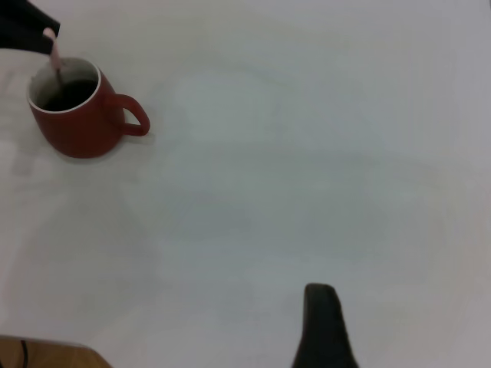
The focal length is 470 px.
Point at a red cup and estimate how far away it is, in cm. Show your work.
Pixel: (86, 130)
Edge pixels: (39, 126), (113, 91)
Span in the image = sqrt((113 - 39)**2 + (126 - 91)**2) = 82 px
Real span ~ 8.9 cm
Depth = focal length * real span / span in the image = 470 * 8.9 / 82 = 51.0 cm
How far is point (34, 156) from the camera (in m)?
0.57
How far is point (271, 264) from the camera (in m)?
0.50
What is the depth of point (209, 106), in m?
0.60
